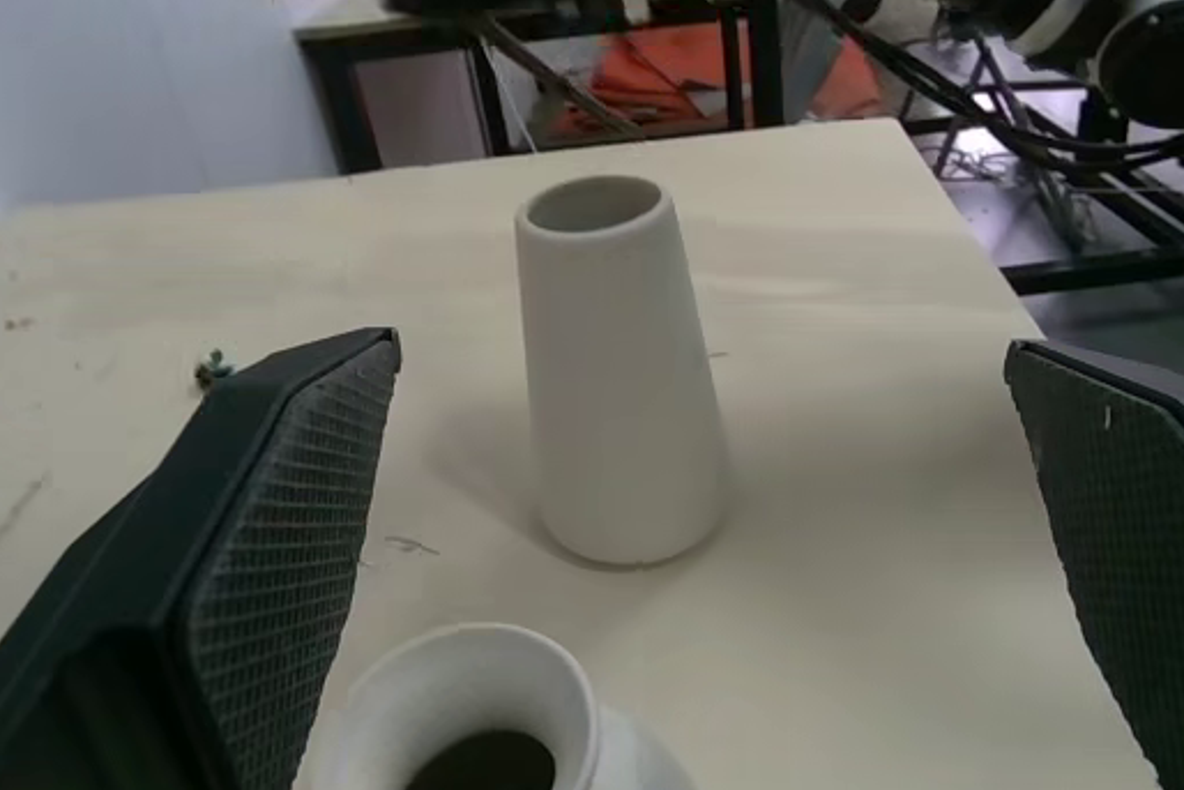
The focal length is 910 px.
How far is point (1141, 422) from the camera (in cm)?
7.8
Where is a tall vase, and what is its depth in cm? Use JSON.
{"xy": [625, 408], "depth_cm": 33.5}
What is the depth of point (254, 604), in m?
0.067
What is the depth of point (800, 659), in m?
0.319
